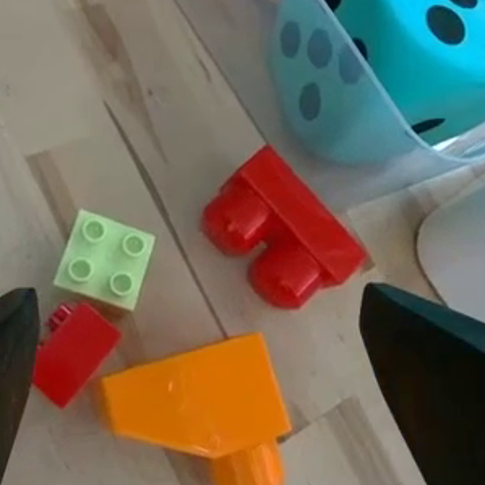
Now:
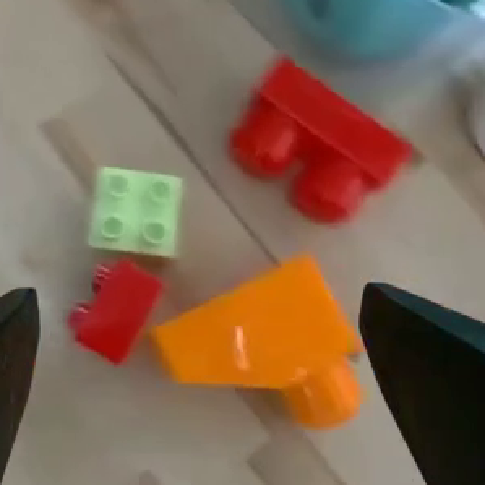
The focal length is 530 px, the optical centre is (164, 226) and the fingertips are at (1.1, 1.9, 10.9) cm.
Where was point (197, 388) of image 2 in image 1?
[131, 443]
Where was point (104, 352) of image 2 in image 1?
[50, 393]
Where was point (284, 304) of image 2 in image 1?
[230, 376]
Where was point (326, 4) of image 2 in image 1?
[316, 109]
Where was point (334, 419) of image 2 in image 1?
out of view
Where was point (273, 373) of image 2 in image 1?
[206, 441]
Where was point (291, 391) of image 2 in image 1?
[218, 462]
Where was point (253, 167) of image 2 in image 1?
[222, 241]
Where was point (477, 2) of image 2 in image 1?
[443, 142]
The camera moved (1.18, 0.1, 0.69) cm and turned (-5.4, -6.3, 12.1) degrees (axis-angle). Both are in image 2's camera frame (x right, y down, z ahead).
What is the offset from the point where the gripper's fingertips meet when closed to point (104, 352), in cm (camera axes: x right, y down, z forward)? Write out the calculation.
In image 1: (50, 393)
Lens distortion: small
Without the rotation = (50, 393) rotated by (5.4, 6.3, -12.1) degrees = (142, 351)
Shift in x = 142 - 104 = 38 px
Pixels from centre = 142 - 164 = -22 px
Depth = (focal length * move right - pixels from centre * move ahead) / shift = (530 * 1.18 - (-22) * 0.69) / 38 = (625.4 - (-15.18)) / 38 = 640.58 / 38 = 16.9 cm
Right of the camera = (x - centre x) * depth / focal length = (104 - 164) * 16.9 / 530 = -1.9 cm
Down from the camera = (y - centre y) * depth / focal length = (352 - 226) * 16.9 / 530 = 4.0 cm
From the fingertips = (right, down, depth) - fingertips = (-1.9, 4.0, 16.9) - (1.1, 1.9, 10.9) = (-3.0, 2.1, 6.0) cm
Between the fingers? no
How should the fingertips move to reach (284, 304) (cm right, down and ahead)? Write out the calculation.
In image 1: (230, 376)
Lens distortion: small
Without the rotation = (230, 376) rotated by (5.4, 6.3, -12.1) degrees = (313, 303)
Shift in x = 313 - 284 = 29 px
Pixels from centre = 313 - 164 = 149 px
Depth = (focal length * move right - pixels from centre * move ahead) / shift = (530 * 1.18 - 149 * 0.69) / 29 = (625.4 - 102.81) / 29 = 522.59 / 29 = 18.0 cm
Right of the camera = (x - centre x) * depth / focal length = (284 - 164) * 18.0 / 530 = 4.1 cm
Down from the camera = (y - centre y) * depth / focal length = (304 - 226) * 18.0 / 530 = 2.6 cm
From the fingertips = (right, down, depth) - fingertips = (4.1, 2.6, 18.0) - (1.1, 1.9, 10.9) = (3.0, 0.7, 7.1) cm
Between the fingers? no
